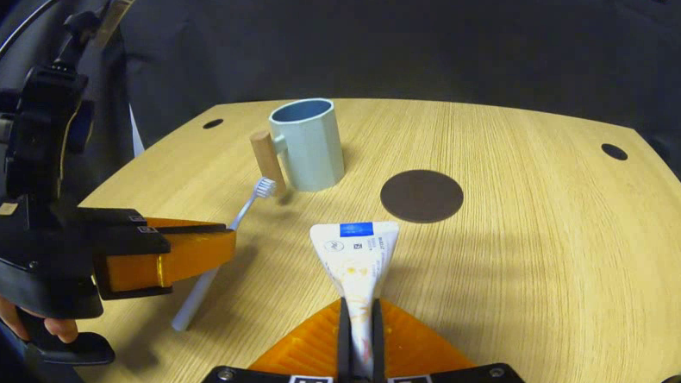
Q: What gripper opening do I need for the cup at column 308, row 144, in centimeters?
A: 10
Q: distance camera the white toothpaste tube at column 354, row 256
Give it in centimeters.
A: 15
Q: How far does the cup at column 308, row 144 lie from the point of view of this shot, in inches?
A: 12
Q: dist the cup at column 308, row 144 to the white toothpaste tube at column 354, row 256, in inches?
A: 8
